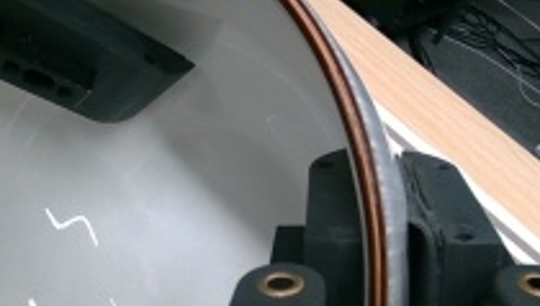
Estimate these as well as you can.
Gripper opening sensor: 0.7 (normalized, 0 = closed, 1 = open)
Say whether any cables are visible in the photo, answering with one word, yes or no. Yes
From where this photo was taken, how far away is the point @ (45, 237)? Estimated at 14.2 cm.
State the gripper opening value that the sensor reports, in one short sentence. The gripper opening sensor reads 0.7.
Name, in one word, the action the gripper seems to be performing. Grasping
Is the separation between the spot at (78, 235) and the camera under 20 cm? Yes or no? Yes.
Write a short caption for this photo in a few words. Black gripper holding a brown-edged rim
